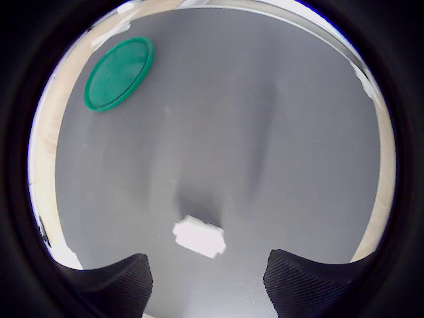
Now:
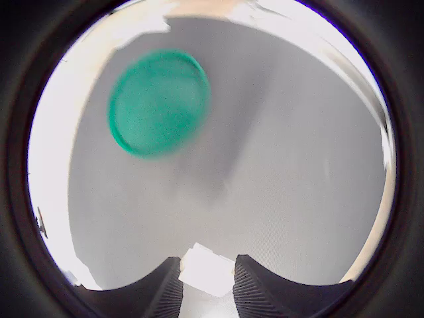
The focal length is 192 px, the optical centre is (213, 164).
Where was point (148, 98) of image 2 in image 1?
[111, 73]
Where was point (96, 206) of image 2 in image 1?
[72, 174]
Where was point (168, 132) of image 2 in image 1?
[121, 89]
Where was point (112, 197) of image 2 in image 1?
[83, 159]
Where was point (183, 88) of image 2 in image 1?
[134, 58]
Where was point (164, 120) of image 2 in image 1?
[119, 82]
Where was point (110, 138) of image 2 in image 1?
[85, 110]
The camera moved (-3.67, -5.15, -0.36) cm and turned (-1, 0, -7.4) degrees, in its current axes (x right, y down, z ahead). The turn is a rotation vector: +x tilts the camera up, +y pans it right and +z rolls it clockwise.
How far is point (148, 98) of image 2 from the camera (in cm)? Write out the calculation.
Same point in image 1: (111, 73)
Lens distortion: too large to triangulate
Depth by eye ≈ 12.7 cm
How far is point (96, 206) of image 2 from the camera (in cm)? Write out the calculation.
Same point in image 1: (72, 174)
Lens distortion: too large to triangulate
Depth by eye ≈ 13.7 cm
